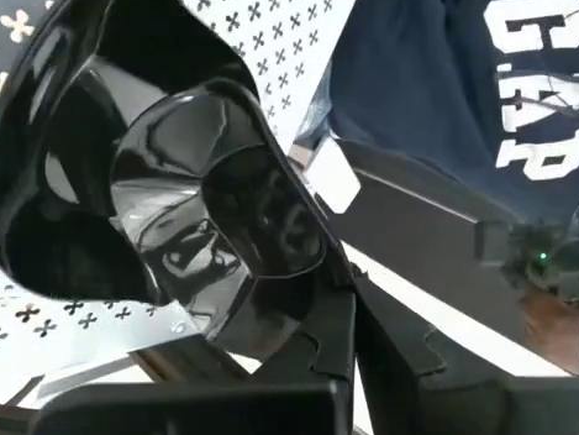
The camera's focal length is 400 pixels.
Of the plate located at (159, 182) and the navy sweatshirt located at (505, 97), the one with the larger depth is the navy sweatshirt.
The spot at pixel (293, 216) lies at roughly 11 cm from the camera.
Of the two, the spot at pixel (100, 27) and the spot at pixel (315, 50), the farther is the spot at pixel (315, 50).
From the plate located at (159, 182) to the navy sweatshirt located at (505, 97) it is 45 cm.
The spot at pixel (246, 163) lies at roughly 12 cm from the camera.
The spot at pixel (257, 59) sits 17 cm from the camera.
Looking through the camera, the spot at pixel (137, 281) is about 14 cm away.
